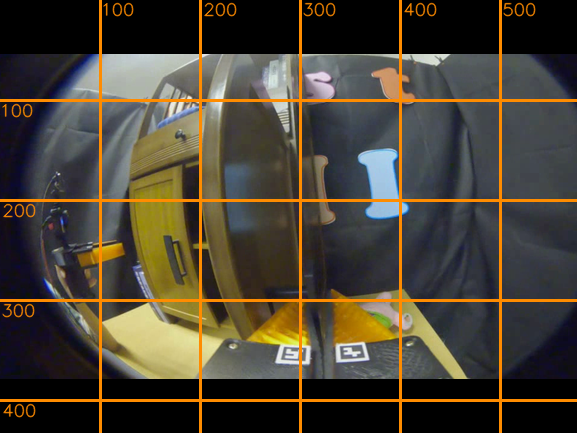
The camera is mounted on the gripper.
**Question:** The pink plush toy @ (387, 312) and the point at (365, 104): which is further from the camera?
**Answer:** the point at (365, 104)

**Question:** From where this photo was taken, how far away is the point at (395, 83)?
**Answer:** ~62.1 cm

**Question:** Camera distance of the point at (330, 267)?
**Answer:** ~74.2 cm

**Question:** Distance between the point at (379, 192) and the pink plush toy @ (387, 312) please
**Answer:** ~49.6 cm

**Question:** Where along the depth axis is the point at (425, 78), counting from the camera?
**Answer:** ~57.2 cm

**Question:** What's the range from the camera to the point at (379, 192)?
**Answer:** ~68.1 cm

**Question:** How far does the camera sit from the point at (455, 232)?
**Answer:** ~60.7 cm

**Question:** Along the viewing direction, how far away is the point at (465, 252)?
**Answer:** ~59.7 cm

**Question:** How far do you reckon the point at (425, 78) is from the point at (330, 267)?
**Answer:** ~122.3 cm

